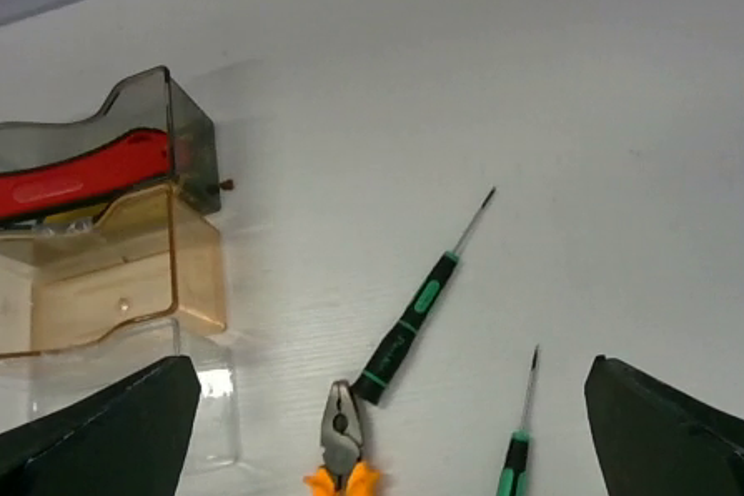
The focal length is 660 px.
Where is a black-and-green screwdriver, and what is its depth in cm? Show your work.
Position in the image: (390, 353)
Edge pixels: (363, 397), (495, 189)
Apparent size = √((495 - 363)² + (397 - 189)²) = 246 px
Physical size ≈ 14.5 cm
Depth = focal length × physical size / apparent size = 660 × 14.5 / 246 = 38.9 cm
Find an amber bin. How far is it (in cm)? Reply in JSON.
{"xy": [47, 290], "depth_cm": 46.0}
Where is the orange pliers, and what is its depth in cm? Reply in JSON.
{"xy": [347, 475], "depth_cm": 36.2}
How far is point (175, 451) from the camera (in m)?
0.137
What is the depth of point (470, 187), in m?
0.398
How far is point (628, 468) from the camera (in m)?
0.122
